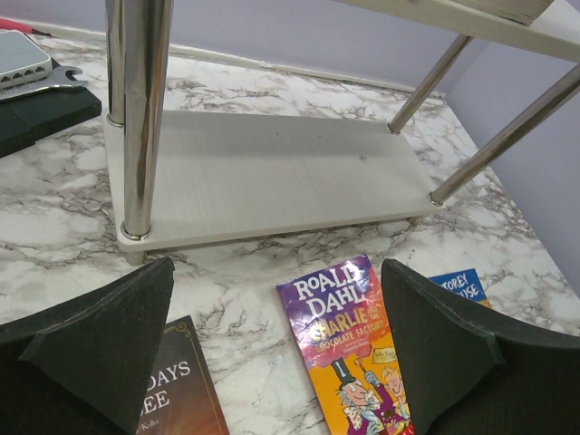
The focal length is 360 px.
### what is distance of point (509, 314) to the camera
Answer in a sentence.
The image puts point (509, 314) at a depth of 60.7 centimeters.

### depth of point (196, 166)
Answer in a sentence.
From where the picture was taken, point (196, 166) is about 44.5 centimeters away.

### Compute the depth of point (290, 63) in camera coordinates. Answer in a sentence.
The camera sees point (290, 63) at a depth of 76.6 centimeters.

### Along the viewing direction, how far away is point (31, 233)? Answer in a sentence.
Point (31, 233) is at a depth of 39.0 centimeters.

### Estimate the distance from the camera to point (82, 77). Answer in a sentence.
The estimated depth of point (82, 77) from the camera is 53.5 centimeters.

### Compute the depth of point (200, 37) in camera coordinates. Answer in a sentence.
The image puts point (200, 37) at a depth of 65.9 centimeters.

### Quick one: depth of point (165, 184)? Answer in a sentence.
The camera sees point (165, 184) at a depth of 41.4 centimeters.

